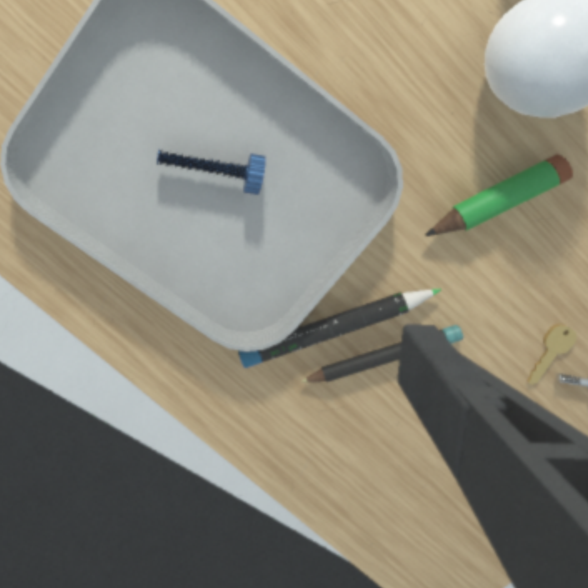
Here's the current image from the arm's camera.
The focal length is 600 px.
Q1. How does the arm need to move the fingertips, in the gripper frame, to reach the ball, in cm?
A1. right by 17.9, up by 6.1 and forward by 20.3

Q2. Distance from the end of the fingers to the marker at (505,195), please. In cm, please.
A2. 31.3

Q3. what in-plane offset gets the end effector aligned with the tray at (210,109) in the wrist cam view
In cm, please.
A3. right by 0.9 and up by 3.0

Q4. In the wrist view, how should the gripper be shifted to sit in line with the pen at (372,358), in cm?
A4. right by 11.7 and down by 13.3

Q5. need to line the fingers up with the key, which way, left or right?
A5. right

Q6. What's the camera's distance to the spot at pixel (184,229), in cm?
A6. 38.4

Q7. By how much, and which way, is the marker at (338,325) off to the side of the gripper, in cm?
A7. right by 9.2

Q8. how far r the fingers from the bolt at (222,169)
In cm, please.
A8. 24.9

